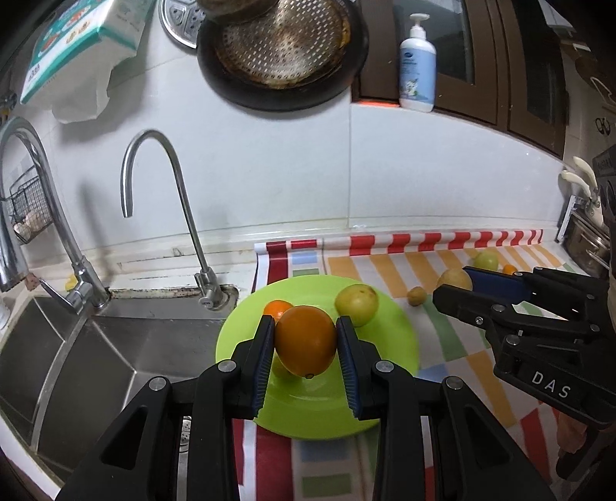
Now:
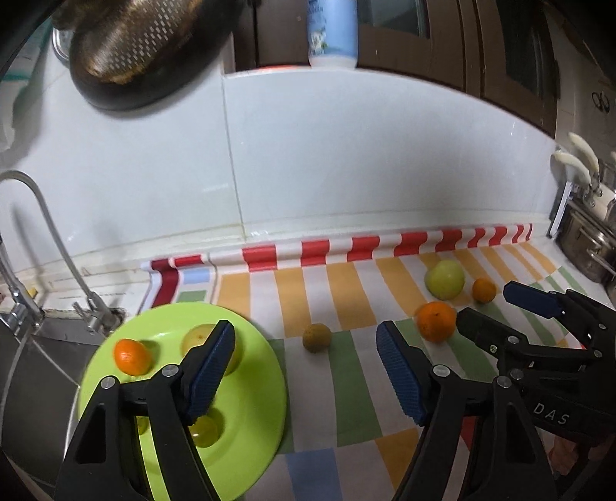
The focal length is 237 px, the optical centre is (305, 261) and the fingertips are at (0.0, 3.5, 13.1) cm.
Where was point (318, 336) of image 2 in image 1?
[419, 296]
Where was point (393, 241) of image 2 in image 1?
[449, 237]
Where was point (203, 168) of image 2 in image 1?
[326, 172]
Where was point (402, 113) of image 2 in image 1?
[459, 148]
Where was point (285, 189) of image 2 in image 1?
[383, 195]
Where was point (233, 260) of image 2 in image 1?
[338, 246]
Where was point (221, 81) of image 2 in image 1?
[349, 107]
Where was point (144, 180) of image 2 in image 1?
[270, 174]
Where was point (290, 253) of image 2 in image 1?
[383, 241]
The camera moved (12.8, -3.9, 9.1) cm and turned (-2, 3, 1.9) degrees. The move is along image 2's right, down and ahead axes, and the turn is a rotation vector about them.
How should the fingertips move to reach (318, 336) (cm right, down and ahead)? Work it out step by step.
Match in image 1: (419, 296)
Lens distortion: too large to triangulate
Estimated depth ≈ 20.7 cm
Right of the camera ≈ 1.2 cm
Down from the camera ≈ 6.8 cm
From the fingertips = (right, down, depth) - fingertips = (1.2, 6.8, 20.7) - (0.0, 3.5, 13.1) = (1.2, 3.3, 7.6) cm
Is that point where the fingertips would close? no
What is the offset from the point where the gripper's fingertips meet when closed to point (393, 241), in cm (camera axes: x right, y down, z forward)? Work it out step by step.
Match in image 1: (449, 237)
Lens distortion: too large to triangulate
Estimated depth ≈ 30.1 cm
Right of the camera ≈ 11.7 cm
Down from the camera ≈ -2.8 cm
From the fingertips = (right, down, depth) - fingertips = (11.7, -2.8, 30.1) - (0.0, 3.5, 13.1) = (11.7, -6.3, 17.0) cm
Is that point where the fingertips would close? no
